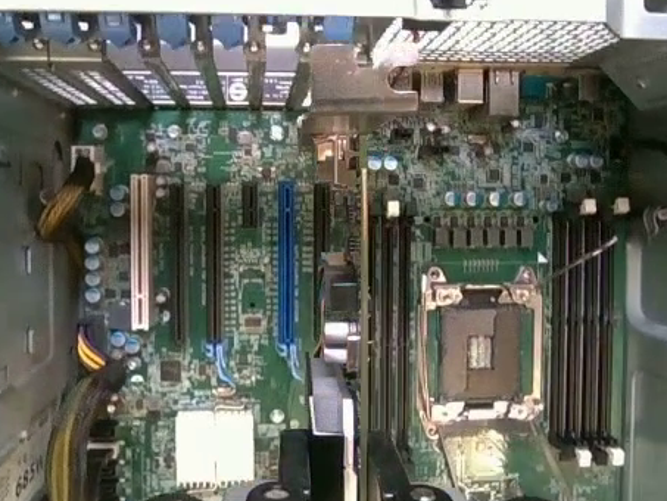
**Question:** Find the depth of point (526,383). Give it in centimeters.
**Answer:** 36.0 cm.

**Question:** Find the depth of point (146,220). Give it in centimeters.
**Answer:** 31.0 cm.

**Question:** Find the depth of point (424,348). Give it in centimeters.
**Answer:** 34.9 cm.

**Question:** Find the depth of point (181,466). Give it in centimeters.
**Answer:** 32.8 cm.

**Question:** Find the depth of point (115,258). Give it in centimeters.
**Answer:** 32.1 cm.

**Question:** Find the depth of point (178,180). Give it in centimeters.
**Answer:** 32.5 cm.

